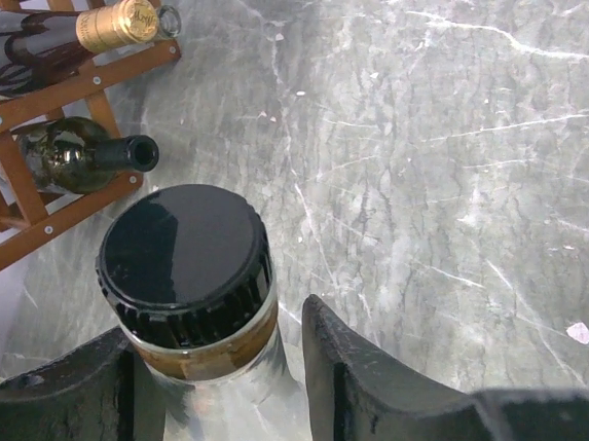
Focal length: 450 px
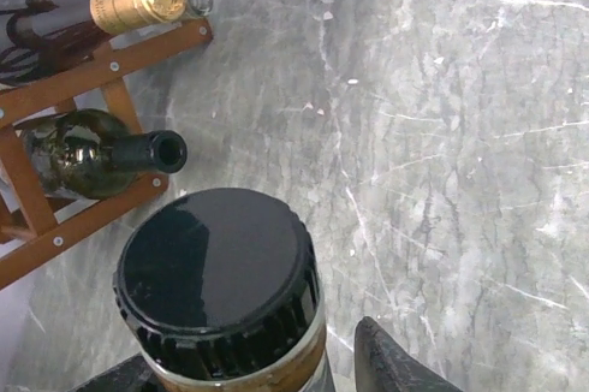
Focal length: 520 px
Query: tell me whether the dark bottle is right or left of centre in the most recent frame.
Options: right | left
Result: left
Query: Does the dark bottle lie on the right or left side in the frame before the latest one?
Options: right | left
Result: left
